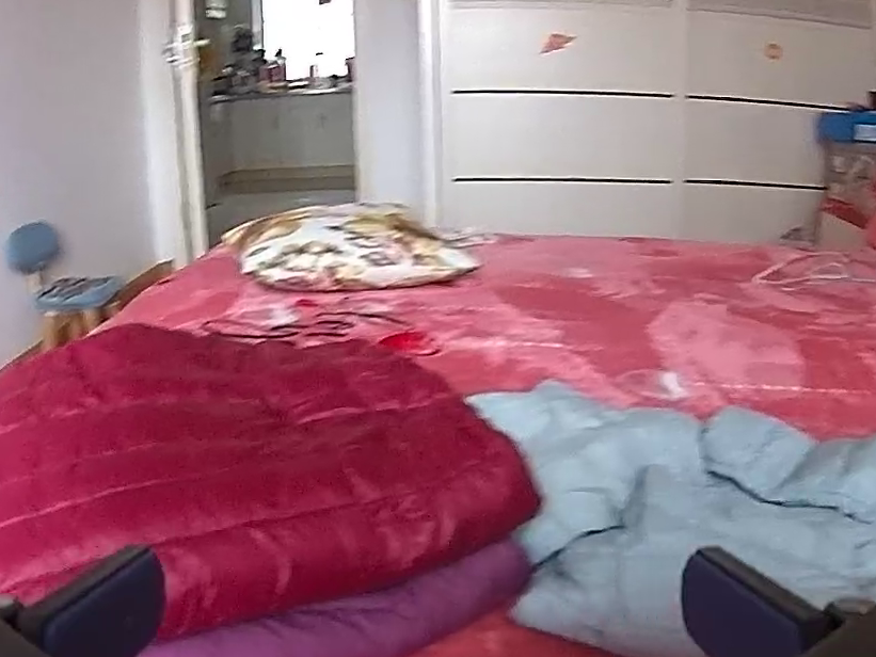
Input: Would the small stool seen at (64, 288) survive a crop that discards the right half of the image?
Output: yes
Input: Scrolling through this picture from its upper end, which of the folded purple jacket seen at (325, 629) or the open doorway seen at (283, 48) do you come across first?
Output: the open doorway
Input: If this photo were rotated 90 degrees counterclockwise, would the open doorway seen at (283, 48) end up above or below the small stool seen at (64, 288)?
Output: above
